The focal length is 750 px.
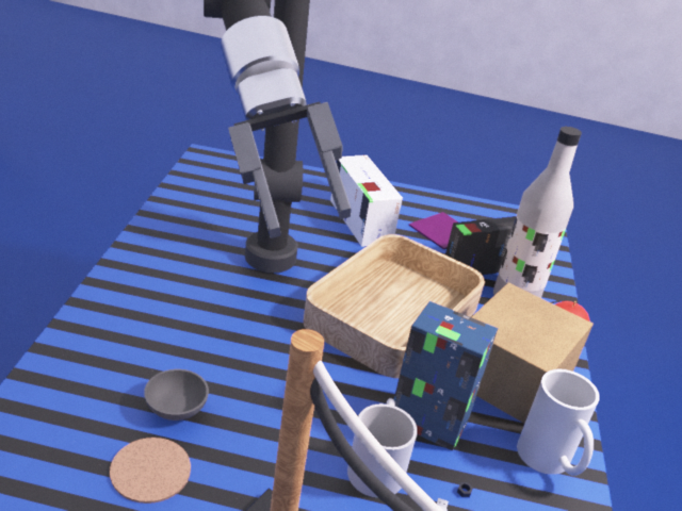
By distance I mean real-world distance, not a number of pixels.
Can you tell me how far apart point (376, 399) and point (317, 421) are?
94mm

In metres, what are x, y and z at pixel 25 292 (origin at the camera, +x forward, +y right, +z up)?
(2.107, -0.911, -0.106)

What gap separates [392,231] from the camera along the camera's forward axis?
1.33 m

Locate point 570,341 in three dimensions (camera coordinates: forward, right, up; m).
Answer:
(1.020, 0.307, -0.115)

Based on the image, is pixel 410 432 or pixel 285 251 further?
pixel 285 251

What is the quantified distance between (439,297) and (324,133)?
55.0 centimetres

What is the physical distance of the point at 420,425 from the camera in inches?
37.89

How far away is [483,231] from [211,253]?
0.45 metres

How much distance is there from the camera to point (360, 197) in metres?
1.31

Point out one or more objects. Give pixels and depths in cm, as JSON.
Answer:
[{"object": "tile", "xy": [435, 228], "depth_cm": 140.3}, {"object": "mug", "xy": [388, 434], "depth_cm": 91.4}, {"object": "box", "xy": [442, 372], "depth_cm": 90.5}, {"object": "coaster", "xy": [150, 471], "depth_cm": 86.1}]

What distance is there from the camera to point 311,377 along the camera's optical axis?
0.67 metres

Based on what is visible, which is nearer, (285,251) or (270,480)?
(270,480)

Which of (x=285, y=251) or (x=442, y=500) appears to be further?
(x=285, y=251)

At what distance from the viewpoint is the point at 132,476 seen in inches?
33.52

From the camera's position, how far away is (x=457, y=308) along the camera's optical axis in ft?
3.68

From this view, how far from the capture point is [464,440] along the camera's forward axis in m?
0.98

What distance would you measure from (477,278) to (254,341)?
375mm

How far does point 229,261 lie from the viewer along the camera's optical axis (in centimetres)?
123.6
